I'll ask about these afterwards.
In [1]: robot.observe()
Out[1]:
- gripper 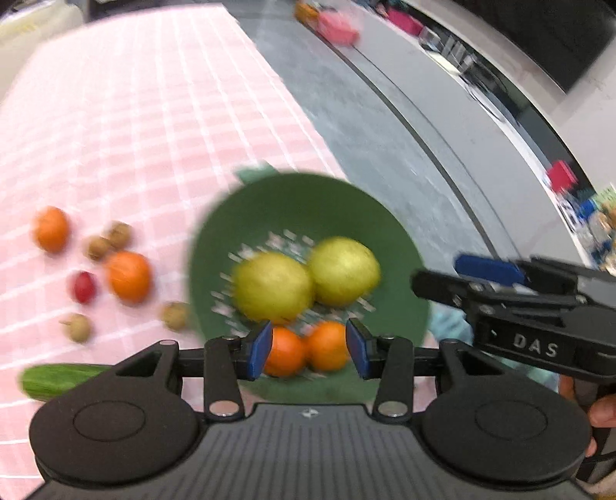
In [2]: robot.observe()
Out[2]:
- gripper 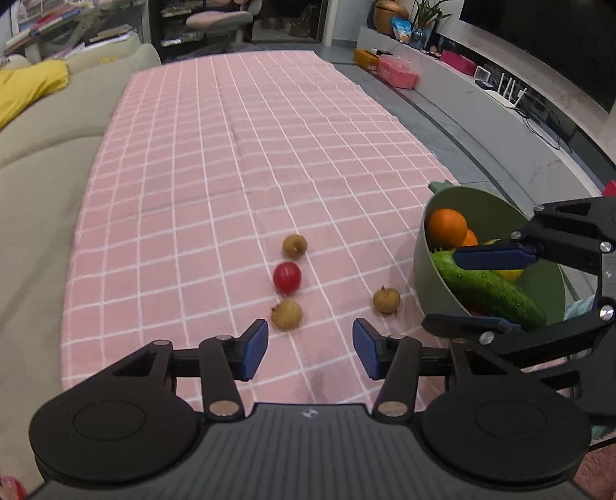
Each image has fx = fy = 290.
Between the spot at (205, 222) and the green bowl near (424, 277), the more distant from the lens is the spot at (205, 222).
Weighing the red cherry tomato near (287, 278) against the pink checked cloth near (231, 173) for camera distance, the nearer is the red cherry tomato.
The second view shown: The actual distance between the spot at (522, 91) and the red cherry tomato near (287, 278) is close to 184.8 centimetres.
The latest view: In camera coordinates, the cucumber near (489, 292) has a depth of 20.9 centimetres.
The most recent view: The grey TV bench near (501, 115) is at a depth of 121.0 centimetres.
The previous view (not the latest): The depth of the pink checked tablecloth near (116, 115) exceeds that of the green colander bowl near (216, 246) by 7.3 centimetres.
